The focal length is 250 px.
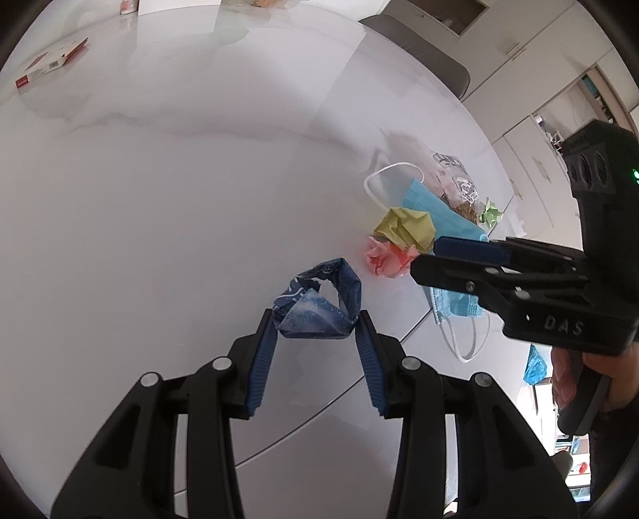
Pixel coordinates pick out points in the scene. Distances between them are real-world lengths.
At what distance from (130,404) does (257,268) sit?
9.4 centimetres

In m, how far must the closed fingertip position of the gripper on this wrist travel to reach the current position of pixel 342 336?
0.03

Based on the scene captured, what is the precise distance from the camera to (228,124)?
0.15 metres

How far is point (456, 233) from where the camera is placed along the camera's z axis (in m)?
0.17

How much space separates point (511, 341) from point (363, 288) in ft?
0.79

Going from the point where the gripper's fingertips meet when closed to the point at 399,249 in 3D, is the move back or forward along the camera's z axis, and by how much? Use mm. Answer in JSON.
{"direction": "forward", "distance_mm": 32}

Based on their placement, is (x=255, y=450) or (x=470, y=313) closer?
(x=255, y=450)

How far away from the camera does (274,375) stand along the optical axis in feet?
0.38

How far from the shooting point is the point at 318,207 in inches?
6.30

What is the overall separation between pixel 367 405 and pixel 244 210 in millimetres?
139

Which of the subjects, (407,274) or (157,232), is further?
(407,274)

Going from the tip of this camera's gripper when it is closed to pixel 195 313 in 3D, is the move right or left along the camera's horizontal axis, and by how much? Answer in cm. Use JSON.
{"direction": "left", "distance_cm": 5.9}

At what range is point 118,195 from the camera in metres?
0.11

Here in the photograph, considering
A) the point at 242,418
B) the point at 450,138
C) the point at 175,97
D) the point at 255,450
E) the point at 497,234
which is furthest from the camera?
the point at 450,138

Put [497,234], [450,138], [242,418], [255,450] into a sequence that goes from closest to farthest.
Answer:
[242,418]
[255,450]
[497,234]
[450,138]

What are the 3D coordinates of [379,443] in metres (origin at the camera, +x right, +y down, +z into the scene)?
(0.041, 0.117, 0.122)

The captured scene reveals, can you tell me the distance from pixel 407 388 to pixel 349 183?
0.15m

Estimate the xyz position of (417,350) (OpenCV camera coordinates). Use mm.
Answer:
(73, 63, 157)

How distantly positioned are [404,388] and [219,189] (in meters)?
0.14

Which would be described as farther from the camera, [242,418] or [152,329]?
[152,329]

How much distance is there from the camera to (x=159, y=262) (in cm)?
10.9

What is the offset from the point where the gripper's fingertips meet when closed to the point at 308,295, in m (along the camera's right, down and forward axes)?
(-0.003, -0.020, -0.024)

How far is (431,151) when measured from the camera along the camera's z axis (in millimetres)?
265

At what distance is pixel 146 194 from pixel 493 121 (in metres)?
2.02

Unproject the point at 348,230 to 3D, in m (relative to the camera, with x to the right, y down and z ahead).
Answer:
(0.023, -0.021, 0.164)

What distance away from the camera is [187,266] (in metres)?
0.12

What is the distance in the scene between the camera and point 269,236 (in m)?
0.14
